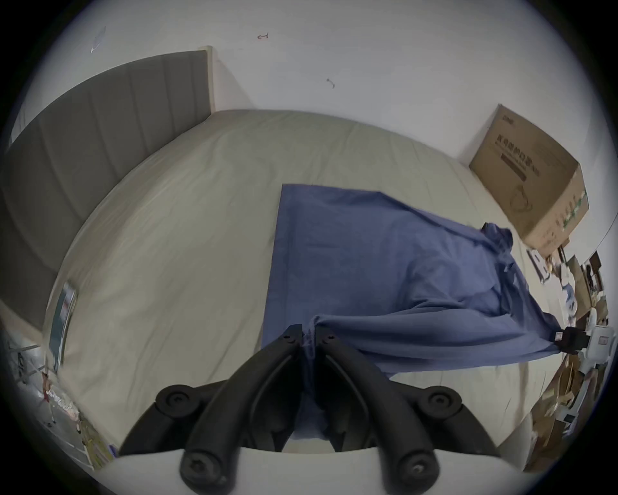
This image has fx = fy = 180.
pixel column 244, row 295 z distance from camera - 195 millimetres.
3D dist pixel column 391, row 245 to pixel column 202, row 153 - 481 millimetres.
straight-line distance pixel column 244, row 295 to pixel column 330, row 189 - 231 millimetres.
